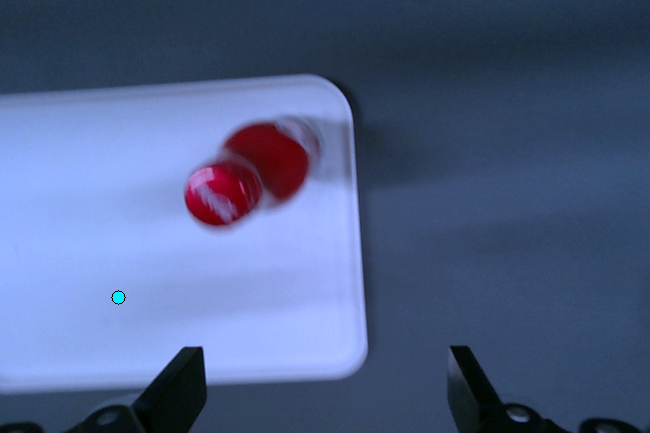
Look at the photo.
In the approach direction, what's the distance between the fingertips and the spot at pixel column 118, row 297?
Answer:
around 21.2 cm
